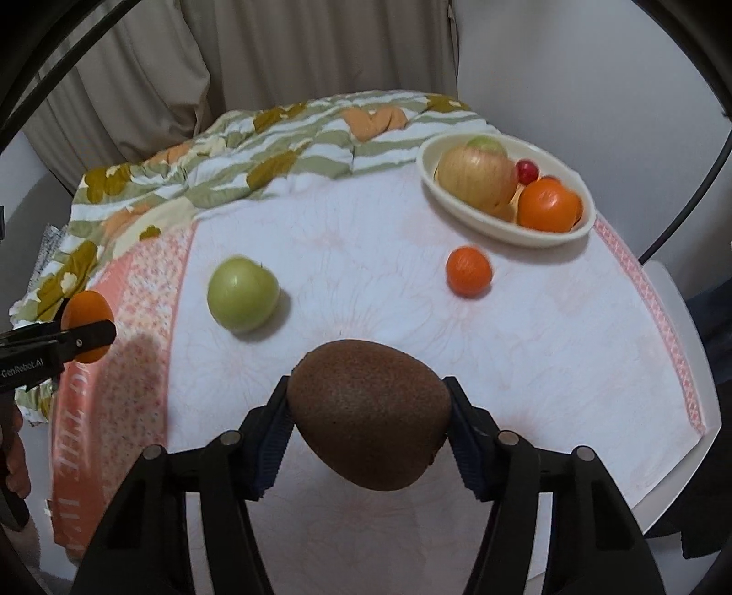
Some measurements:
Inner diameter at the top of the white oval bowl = 189 mm
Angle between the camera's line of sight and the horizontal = 57°
